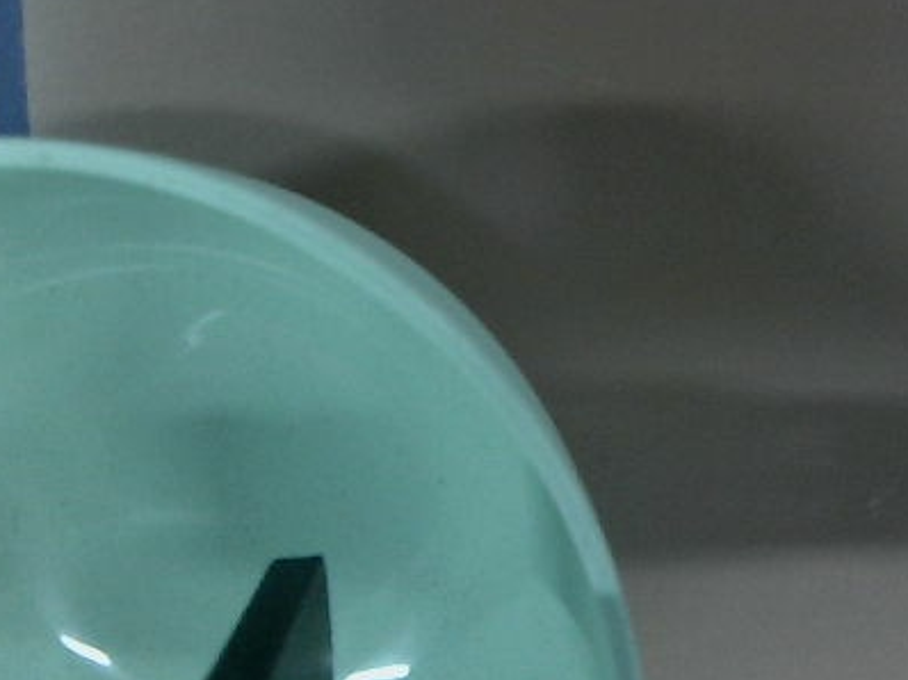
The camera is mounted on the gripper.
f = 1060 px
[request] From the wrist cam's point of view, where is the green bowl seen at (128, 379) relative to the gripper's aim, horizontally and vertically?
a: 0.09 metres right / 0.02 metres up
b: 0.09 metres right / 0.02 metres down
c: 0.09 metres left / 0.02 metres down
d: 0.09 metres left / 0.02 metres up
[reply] d: 0.09 metres left / 0.02 metres up
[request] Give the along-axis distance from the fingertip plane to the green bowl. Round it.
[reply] 0.03 metres
